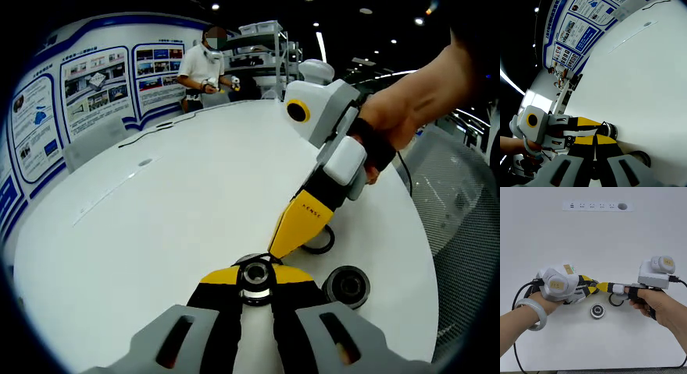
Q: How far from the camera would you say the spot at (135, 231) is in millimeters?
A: about 175 mm
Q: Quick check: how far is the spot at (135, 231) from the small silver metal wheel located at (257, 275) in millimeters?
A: about 171 mm
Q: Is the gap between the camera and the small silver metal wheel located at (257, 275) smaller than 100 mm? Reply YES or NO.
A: NO
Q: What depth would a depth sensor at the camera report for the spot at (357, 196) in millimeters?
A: about 111 mm
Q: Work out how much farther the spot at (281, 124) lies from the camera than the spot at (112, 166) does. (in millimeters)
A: about 192 mm
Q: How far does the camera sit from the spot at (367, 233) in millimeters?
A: about 158 mm
